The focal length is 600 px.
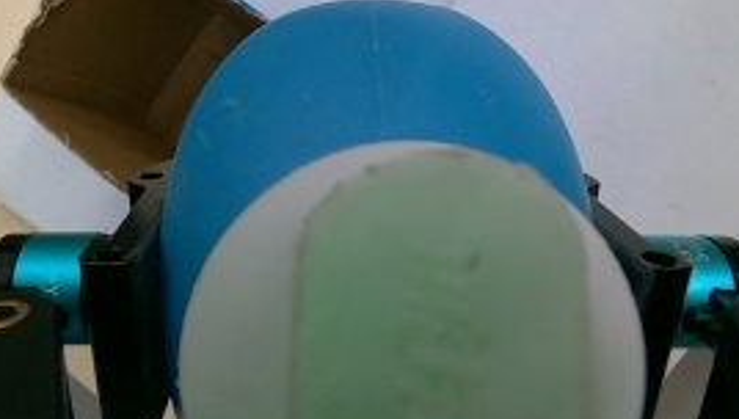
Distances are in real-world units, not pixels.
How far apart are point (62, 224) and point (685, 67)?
44.9 centimetres

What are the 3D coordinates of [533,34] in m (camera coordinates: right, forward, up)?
(0.107, 0.406, 0.116)

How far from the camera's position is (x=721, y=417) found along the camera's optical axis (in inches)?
3.10

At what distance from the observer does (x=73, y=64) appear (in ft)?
1.008

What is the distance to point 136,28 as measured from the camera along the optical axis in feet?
1.121

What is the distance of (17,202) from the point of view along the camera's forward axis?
0.439 m

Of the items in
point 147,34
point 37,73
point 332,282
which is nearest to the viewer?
point 332,282

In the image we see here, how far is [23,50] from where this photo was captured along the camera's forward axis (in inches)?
10.48

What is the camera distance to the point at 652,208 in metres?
0.407

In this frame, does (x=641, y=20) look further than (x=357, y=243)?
Yes

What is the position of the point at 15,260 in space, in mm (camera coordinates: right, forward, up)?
(-51, 81, -7)

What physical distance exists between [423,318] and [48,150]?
1.491 ft

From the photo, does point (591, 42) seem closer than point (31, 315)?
No

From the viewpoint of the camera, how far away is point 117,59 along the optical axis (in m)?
0.343

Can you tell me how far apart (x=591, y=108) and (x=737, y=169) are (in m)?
0.096

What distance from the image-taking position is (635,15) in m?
0.402

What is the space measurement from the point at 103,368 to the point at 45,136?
1.371 ft
